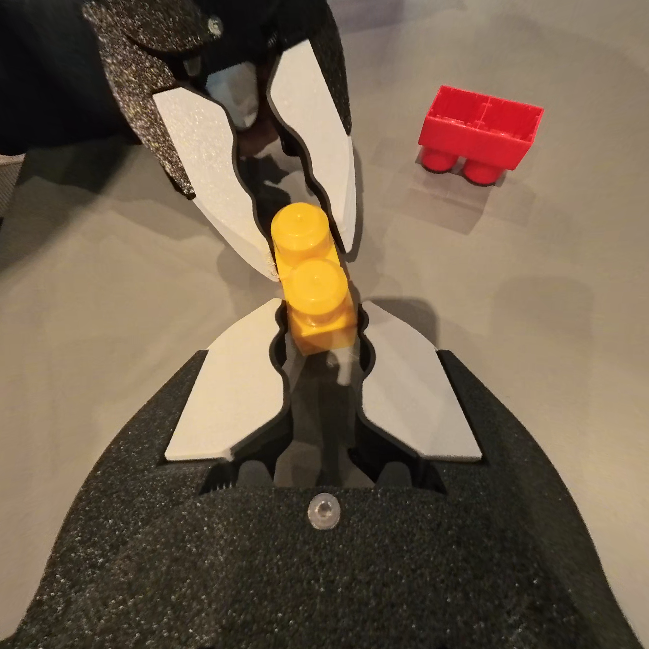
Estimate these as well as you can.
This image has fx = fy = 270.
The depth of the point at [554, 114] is 21.5 cm.
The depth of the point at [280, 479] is 14.0 cm.
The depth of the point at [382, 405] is 7.3 cm.
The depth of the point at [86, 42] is 18.1 cm.
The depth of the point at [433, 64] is 24.3 cm.
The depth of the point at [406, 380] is 8.1 cm.
